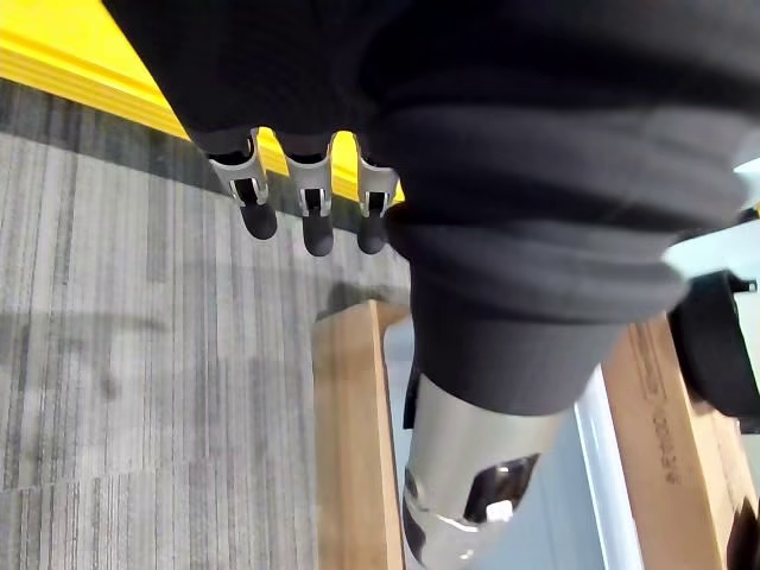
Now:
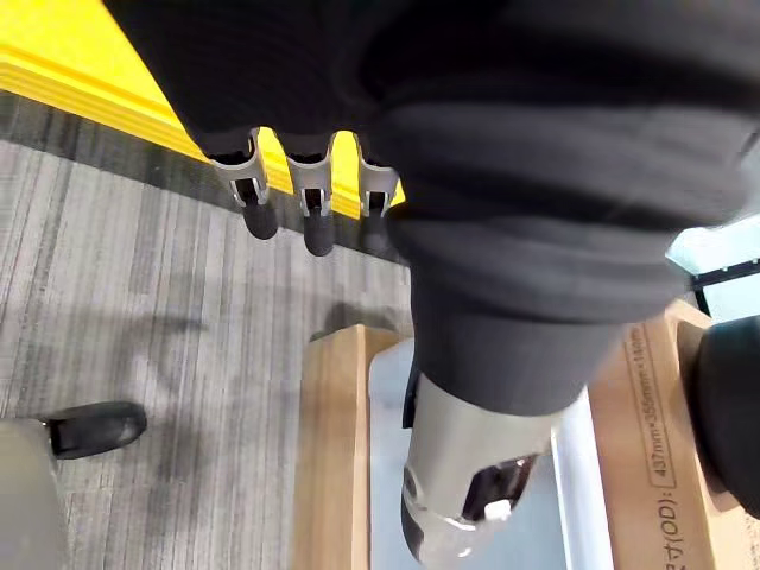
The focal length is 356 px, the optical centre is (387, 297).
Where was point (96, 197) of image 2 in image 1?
[105, 189]
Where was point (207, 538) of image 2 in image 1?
[244, 503]
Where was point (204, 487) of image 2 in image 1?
[237, 458]
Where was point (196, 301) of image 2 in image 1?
[210, 287]
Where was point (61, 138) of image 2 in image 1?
[63, 129]
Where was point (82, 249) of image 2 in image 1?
[97, 242]
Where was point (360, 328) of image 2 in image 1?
[372, 303]
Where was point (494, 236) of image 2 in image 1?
on the gripper
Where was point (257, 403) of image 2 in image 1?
[276, 379]
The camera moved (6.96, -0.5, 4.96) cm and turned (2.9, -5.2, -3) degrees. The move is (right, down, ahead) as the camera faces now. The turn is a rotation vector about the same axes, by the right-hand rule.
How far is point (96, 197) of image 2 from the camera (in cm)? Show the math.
Match in image 1: (105, 189)
Lens distortion: small
Without the rotation = (105, 189) rotated by (-2.9, 5.2, 3) degrees = (163, 202)
Shift in x = 163 − 96 = 67 px
Pixels from centre = 163 − 387 = -224 px
Depth = (focal length × move right − pixels from centre × move ahead) ÷ shift = (356 × 6.96 − (-224) × 4.96) ÷ 67 = (2477.76 − (-1111.04)) ÷ 67 = 3588.8 ÷ 67 = 53.6 cm
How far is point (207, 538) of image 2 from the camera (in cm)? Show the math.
Match in image 1: (244, 503)
Lens distortion: small
Without the rotation = (244, 503) rotated by (-2.9, 5.2, 3) degrees = (266, 513)
Shift in x = 266 − 207 = 59 px
Pixels from centre = 266 − 387 = -121 px
Depth = (focal length × move right − pixels from centre × move ahead) ÷ shift = (356 × 6.96 − (-121) × 4.96) ÷ 59 = (2477.76 − (-600.16)) ÷ 59 = 3077.92 ÷ 59 = 52.2 cm
